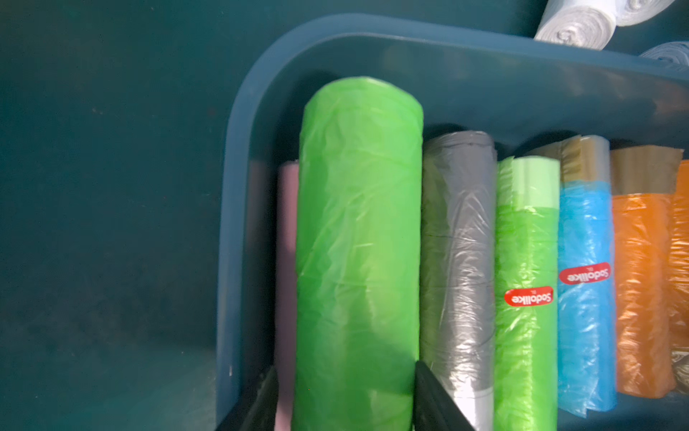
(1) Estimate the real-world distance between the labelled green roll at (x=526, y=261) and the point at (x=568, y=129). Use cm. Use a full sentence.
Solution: The 3D distance between the labelled green roll at (x=526, y=261) and the point at (x=568, y=129) comes to 8.5 centimeters.
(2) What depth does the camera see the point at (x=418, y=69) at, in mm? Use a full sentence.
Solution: Seen from the camera, the point at (x=418, y=69) lies at a depth of 104 millimeters.
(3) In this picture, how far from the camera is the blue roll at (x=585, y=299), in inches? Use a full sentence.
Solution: The distance between the lens and the blue roll at (x=585, y=299) is 5.4 inches.
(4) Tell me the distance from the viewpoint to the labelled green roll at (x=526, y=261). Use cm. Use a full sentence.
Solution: Seen from the camera, the labelled green roll at (x=526, y=261) lies at a depth of 12.9 centimeters.
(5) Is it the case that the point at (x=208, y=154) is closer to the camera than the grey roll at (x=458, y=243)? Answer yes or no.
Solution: No.
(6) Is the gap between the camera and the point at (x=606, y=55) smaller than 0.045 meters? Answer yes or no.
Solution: No.
